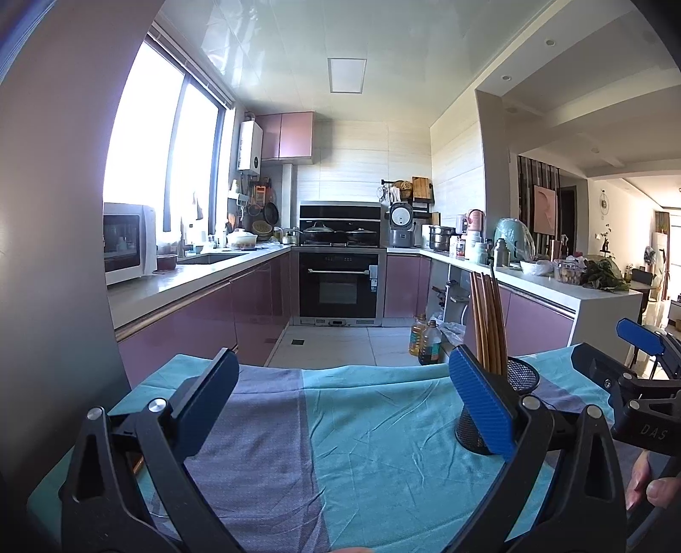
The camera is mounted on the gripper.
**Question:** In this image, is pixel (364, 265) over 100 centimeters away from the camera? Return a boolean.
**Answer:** true

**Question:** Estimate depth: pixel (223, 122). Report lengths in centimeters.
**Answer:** Estimated at 195.2 centimeters.

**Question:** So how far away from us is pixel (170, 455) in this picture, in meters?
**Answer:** 0.044 meters, roughly.

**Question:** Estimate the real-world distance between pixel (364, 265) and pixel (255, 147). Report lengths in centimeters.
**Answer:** 158.0 centimeters or so.

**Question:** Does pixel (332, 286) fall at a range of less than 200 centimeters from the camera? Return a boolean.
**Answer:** false

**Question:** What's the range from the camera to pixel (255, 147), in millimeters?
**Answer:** 2263 millimeters.

